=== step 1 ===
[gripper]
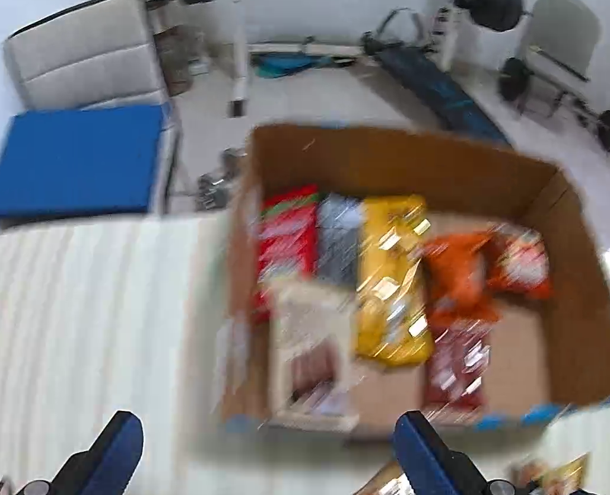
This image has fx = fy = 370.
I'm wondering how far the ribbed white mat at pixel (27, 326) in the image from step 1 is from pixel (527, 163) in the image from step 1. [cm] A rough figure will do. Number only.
58
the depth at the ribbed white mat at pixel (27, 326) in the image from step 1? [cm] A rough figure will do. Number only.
33
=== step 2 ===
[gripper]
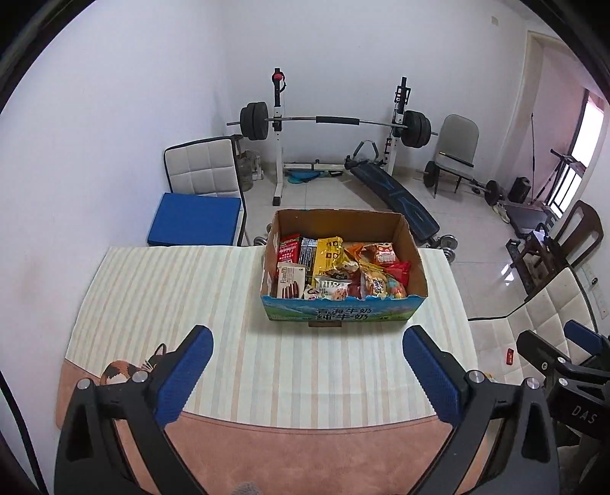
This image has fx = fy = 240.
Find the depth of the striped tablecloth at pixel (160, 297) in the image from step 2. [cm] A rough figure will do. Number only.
54
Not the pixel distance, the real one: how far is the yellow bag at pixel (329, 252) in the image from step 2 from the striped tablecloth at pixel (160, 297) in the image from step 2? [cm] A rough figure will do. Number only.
46
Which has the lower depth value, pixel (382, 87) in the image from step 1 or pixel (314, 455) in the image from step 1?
pixel (314, 455) in the image from step 1
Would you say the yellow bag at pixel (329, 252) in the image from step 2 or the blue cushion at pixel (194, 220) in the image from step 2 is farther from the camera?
blue cushion
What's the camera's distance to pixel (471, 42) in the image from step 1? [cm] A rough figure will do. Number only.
169
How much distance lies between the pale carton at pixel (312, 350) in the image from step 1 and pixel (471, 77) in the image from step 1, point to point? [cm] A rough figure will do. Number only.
223
